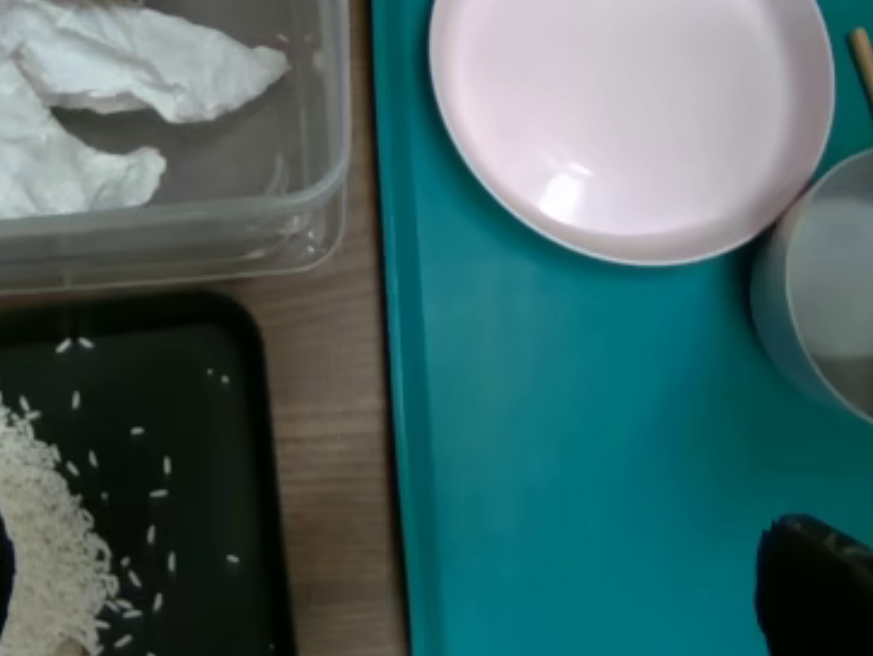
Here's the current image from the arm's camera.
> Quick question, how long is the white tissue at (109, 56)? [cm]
9.9 cm.
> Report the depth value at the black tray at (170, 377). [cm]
32.3 cm.
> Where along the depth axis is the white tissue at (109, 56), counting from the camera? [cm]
29.8 cm.
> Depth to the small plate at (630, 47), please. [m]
0.370 m.
